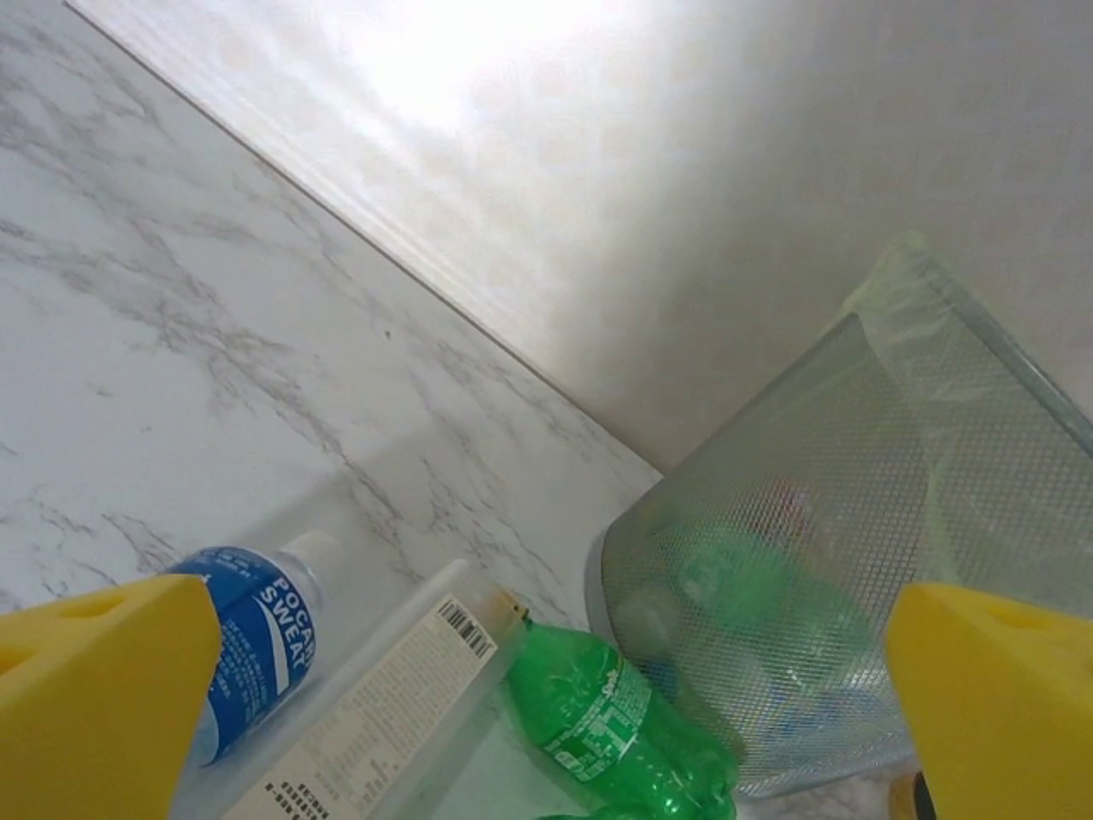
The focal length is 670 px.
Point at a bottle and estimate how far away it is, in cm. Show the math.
Position in the image: (586, 704)
Opposite edges: (579, 781), (657, 692)
Size in pixels = sqrt((657 - 579)^2 + (781 - 692)^2) = 118 px
Real size: about 5.6 cm
Depth = focal length * real size / size in pixels = 670 * 5.6 / 118 = 31.8 cm
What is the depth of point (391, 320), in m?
0.50
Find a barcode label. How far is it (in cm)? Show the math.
Position in the image: (453, 614)
Opposite edges: (445, 603), (487, 652)
Size in pixels = sqrt((487 - 445)^2 + (652 - 603)^2) = 65 px
Real size: about 2.8 cm
Depth = focal length * real size / size in pixels = 670 * 2.8 / 65 = 28.9 cm
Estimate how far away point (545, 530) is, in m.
0.47
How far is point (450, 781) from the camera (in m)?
0.30
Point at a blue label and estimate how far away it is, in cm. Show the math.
Position in the image: (267, 631)
Opposite edges: (231, 547), (262, 715)
Size in pixels = sqrt((262 - 231)^2 + (715 - 547)^2) = 171 px
Real size: about 5.9 cm
Depth = focal length * real size / size in pixels = 670 * 5.9 / 171 = 23.1 cm
